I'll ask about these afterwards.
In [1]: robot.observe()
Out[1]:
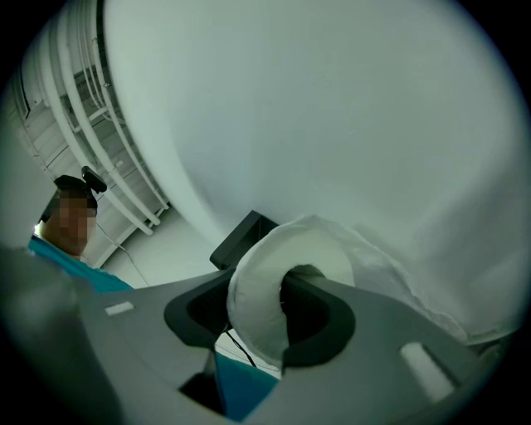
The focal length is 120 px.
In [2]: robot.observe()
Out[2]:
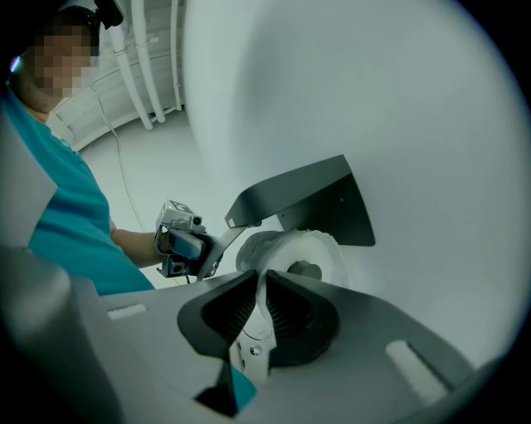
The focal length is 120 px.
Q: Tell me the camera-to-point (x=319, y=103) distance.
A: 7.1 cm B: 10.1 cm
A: B
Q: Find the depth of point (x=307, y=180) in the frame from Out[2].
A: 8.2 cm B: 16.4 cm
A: A
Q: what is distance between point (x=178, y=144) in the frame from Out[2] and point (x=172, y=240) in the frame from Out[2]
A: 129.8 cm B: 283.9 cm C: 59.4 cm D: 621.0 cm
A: A
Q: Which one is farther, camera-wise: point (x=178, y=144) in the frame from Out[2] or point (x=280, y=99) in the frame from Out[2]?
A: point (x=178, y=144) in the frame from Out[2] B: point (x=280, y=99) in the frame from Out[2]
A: A
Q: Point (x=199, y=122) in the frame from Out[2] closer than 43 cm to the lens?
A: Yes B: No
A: B
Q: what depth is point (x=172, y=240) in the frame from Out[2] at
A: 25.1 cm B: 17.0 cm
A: B
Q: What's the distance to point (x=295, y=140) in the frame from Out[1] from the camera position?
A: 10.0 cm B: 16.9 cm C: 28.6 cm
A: A
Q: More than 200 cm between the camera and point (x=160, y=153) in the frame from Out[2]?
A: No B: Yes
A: A
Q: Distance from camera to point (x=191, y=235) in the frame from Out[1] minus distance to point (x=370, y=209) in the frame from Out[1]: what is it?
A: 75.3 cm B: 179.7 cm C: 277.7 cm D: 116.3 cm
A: D
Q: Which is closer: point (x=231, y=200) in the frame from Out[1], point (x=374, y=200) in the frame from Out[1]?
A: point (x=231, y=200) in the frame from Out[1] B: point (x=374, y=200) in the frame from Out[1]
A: B
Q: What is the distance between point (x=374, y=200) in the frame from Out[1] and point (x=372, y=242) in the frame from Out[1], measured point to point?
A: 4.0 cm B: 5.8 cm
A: B
